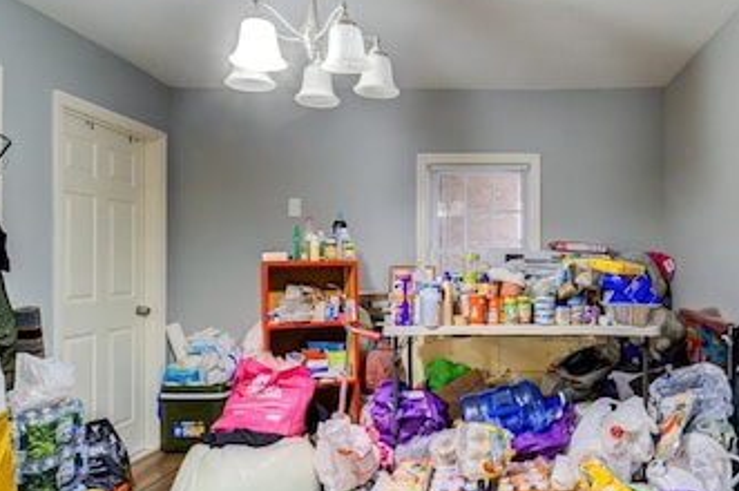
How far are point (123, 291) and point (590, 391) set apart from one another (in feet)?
9.82

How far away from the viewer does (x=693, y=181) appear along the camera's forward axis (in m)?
3.11

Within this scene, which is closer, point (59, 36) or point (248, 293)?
point (59, 36)

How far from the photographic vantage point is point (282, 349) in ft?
13.4

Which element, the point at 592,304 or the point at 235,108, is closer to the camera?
the point at 592,304

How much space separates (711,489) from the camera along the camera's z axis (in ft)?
6.55

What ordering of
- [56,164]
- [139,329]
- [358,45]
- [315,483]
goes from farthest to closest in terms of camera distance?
[139,329] > [56,164] > [315,483] > [358,45]

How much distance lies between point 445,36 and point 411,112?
1.02 meters

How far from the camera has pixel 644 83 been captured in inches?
146

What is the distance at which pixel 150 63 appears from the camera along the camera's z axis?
4051mm

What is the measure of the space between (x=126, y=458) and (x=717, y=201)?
3.54 metres

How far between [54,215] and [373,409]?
6.42 ft

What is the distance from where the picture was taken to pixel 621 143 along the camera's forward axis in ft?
12.5

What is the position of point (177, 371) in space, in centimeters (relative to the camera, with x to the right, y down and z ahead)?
(-117, 83, 402)

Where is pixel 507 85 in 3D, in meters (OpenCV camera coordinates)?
(1.03, -1.15, 3.94)

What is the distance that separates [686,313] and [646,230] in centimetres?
92

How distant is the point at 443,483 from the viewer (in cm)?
221

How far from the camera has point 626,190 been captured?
378cm

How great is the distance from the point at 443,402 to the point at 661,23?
2.39m

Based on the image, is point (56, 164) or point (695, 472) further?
point (56, 164)

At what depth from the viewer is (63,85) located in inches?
139

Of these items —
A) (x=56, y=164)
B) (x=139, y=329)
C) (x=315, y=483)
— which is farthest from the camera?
(x=139, y=329)

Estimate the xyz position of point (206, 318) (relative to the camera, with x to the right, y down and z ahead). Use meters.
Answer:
(-1.08, 0.53, 4.40)
